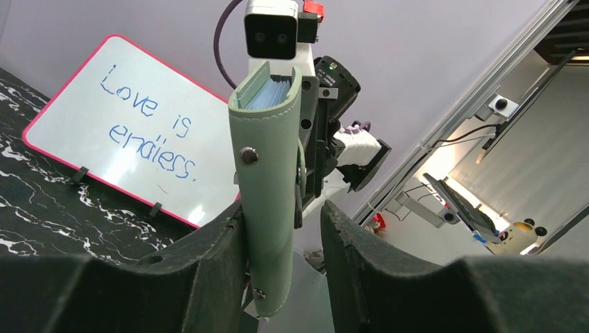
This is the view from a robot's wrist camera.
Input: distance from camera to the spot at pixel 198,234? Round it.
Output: About 10 cm.
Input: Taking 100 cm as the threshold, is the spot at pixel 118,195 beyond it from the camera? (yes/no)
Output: no
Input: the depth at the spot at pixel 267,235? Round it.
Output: The camera is 12 cm from the spot at pixel 267,235.
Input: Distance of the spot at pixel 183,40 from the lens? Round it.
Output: I'd say 73 cm.
